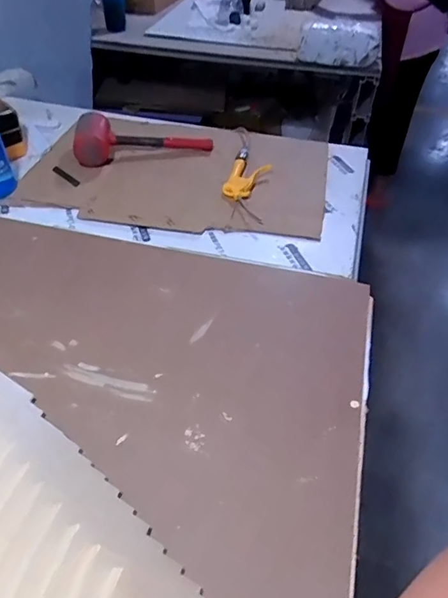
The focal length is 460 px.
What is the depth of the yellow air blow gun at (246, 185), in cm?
100.5
